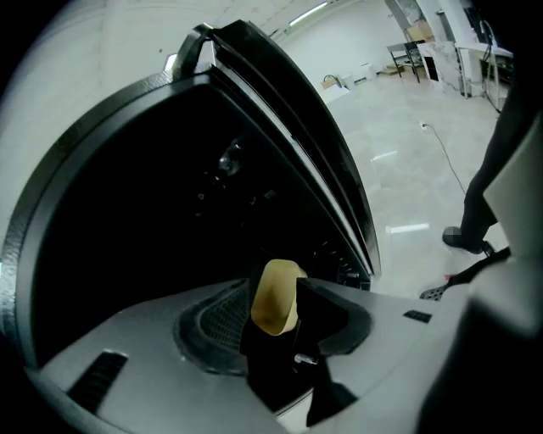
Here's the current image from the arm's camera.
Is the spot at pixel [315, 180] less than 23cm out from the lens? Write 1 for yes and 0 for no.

1

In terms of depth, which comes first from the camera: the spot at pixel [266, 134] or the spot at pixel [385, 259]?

the spot at pixel [266, 134]

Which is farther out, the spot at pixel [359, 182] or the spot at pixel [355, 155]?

the spot at pixel [355, 155]

